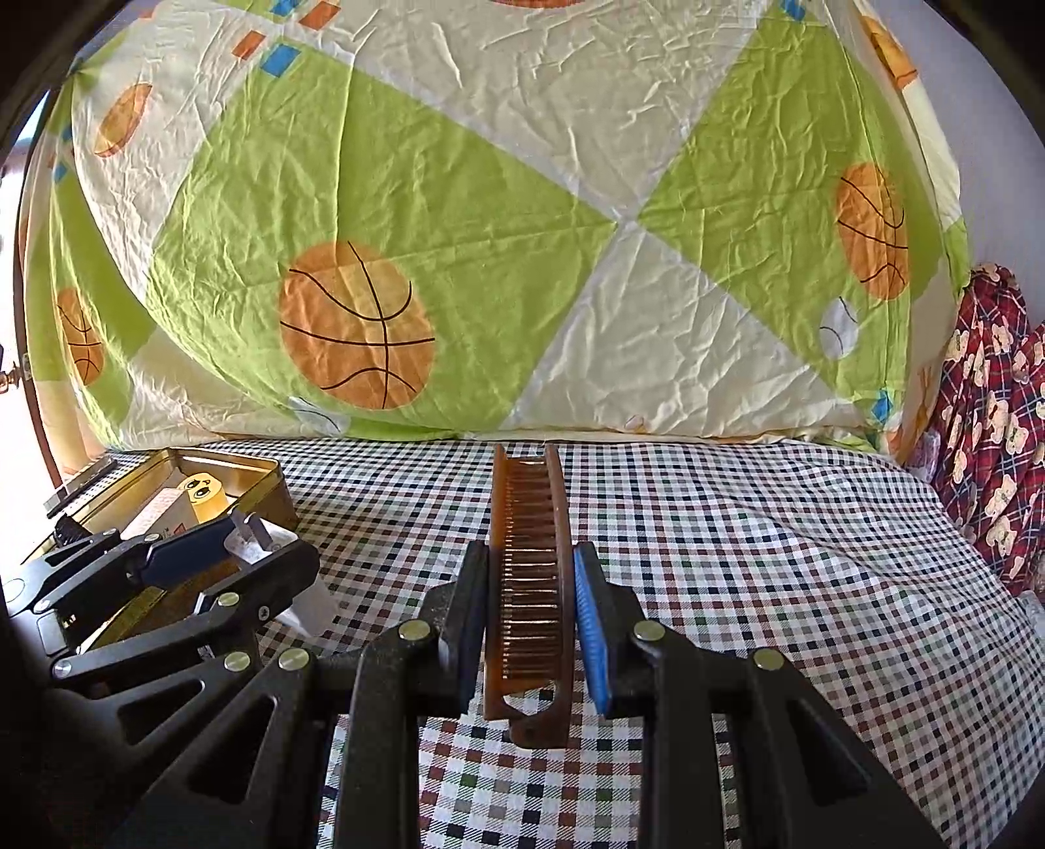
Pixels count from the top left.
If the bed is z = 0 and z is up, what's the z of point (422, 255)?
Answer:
Its height is 182 mm.
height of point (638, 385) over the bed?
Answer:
Its height is 61 mm.
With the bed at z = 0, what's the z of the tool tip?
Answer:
The tips are 84 mm up.
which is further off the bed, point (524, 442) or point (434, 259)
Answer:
It's point (434, 259).
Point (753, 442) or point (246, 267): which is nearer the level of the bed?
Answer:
It's point (753, 442).
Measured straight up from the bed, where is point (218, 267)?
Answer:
Its height is 214 mm.
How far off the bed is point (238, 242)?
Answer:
Its height is 232 mm.
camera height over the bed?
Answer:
It's 177 mm up.
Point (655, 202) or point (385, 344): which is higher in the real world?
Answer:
It's point (655, 202).
